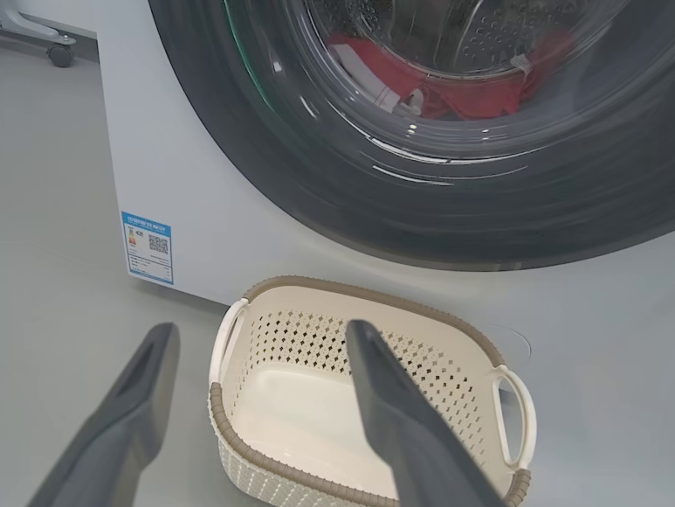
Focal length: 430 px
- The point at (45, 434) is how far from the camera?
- I'd say 33.9 centimeters.
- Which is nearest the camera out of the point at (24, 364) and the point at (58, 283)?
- The point at (24, 364), it seems.
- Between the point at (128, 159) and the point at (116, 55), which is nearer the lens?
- It's the point at (116, 55).
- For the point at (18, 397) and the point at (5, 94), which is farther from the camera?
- The point at (5, 94) is farther.
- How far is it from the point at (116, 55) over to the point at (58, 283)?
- That's roughly 27.3 centimeters.
